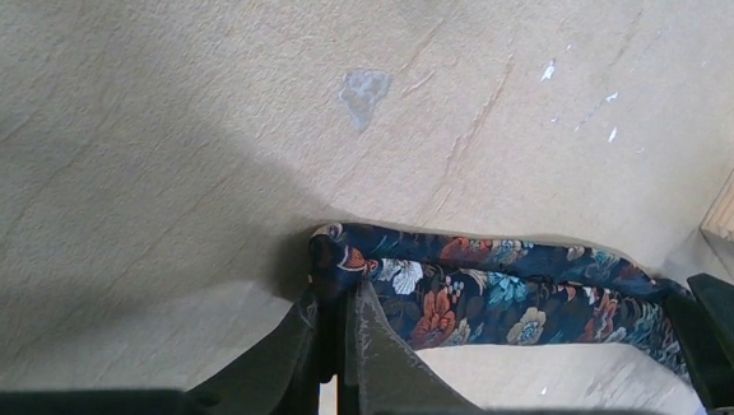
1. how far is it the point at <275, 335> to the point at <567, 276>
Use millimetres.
185
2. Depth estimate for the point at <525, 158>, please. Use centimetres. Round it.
21
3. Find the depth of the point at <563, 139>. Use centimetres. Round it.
22
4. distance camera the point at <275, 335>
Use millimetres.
106
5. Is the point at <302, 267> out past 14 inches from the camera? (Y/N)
N
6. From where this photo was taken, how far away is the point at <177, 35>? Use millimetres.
112
